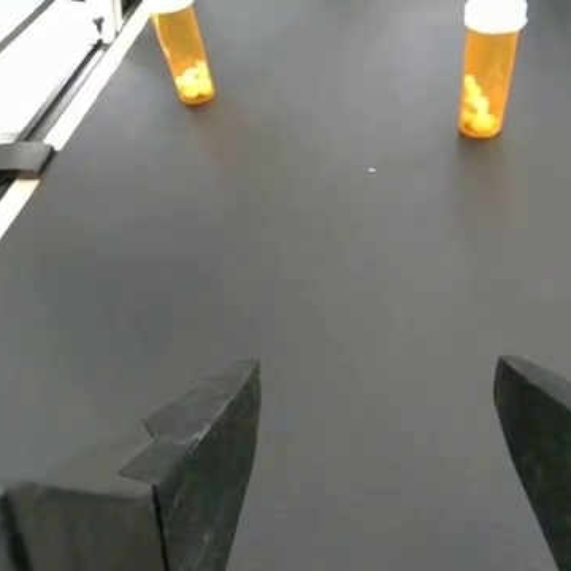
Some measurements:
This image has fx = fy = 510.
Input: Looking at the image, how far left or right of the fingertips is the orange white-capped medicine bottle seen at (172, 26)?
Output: That's 96 millimeters to the left.
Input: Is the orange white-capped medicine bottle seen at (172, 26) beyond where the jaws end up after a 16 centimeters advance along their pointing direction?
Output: yes
